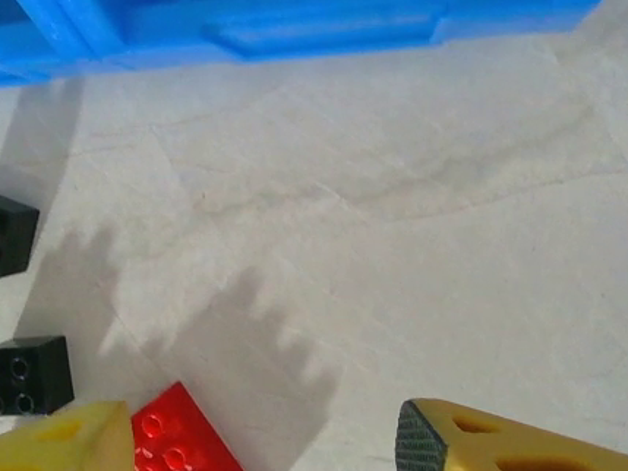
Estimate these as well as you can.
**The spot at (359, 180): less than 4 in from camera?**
no

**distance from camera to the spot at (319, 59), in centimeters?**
22.6 cm

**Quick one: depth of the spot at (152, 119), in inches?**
9.5 in

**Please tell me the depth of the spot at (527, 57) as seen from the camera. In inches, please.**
8.4 in

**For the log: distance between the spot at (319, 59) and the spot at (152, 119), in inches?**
3.0 in

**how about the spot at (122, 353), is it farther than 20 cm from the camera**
yes

